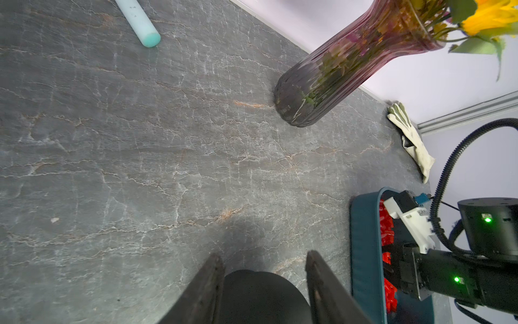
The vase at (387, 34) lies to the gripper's right.
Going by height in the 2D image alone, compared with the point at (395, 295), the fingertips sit higher.
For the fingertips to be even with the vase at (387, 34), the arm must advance 17 centimetres.
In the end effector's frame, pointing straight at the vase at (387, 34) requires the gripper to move up.
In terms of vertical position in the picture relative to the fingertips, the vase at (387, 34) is further up.
